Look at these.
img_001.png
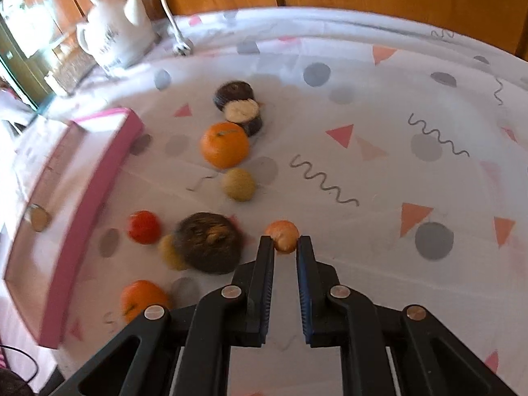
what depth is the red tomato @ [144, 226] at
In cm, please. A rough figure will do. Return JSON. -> {"answer_cm": 18}
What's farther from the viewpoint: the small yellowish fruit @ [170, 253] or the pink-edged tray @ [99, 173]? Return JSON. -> {"answer": "pink-edged tray"}
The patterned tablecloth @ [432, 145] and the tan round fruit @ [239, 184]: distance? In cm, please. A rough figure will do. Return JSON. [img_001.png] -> {"answer_cm": 17}
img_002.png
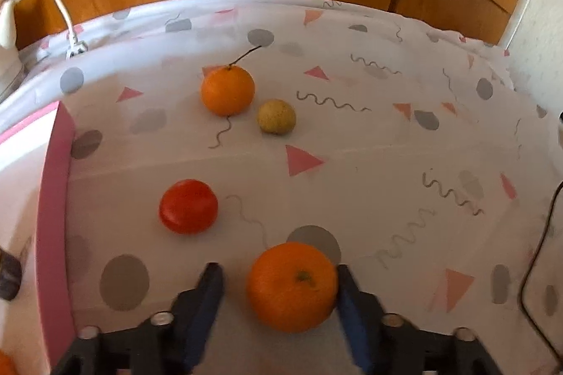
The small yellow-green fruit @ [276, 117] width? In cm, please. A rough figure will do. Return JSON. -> {"answer_cm": 3}
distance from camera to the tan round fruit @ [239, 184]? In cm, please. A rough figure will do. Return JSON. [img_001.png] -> {"answer_cm": 19}
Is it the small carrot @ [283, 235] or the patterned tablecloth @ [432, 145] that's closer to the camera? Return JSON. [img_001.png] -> {"answer": "small carrot"}
